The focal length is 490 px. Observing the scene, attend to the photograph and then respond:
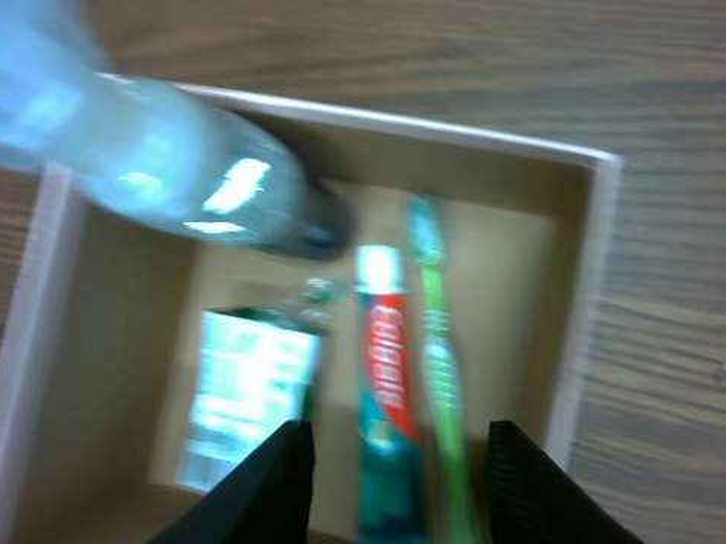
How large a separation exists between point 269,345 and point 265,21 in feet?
0.608

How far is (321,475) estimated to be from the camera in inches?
9.99

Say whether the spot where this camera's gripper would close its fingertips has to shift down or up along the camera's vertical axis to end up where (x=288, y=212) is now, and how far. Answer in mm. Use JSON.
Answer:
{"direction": "up", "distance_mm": 55}

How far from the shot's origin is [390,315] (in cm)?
23.5

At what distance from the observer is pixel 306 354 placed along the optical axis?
23.5 centimetres

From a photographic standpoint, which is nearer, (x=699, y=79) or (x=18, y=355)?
(x=18, y=355)

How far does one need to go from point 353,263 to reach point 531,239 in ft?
0.301

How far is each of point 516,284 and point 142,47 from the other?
258 millimetres

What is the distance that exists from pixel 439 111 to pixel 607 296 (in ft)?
0.421

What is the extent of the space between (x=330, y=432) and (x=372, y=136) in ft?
0.508

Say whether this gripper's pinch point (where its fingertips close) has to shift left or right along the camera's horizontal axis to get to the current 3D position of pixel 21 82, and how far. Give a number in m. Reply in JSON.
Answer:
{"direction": "left", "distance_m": 0.077}

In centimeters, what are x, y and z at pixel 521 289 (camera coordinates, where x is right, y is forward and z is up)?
(7.9, 24.0, -0.9)

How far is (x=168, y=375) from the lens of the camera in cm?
27.2

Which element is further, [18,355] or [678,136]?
[678,136]

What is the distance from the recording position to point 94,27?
0.307 meters

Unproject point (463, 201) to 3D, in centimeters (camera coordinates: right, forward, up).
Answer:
(5.1, 24.7, 3.6)

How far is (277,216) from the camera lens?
0.557 feet

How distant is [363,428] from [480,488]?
6.5cm

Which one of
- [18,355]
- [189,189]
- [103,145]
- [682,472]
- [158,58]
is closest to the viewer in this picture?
[103,145]

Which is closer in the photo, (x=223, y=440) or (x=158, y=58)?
(x=223, y=440)

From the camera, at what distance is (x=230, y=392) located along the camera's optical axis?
0.239 meters

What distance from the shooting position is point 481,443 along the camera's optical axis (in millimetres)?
238

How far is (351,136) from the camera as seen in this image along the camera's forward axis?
0.593 feet

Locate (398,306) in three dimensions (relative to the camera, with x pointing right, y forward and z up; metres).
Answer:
(0.018, 0.237, -0.016)

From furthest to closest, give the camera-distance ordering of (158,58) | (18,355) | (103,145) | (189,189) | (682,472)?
(158,58)
(682,472)
(18,355)
(189,189)
(103,145)

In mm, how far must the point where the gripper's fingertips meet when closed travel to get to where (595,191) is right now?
99

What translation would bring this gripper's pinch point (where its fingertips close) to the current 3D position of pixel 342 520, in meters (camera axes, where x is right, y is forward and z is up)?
(-0.015, 0.155, -0.092)
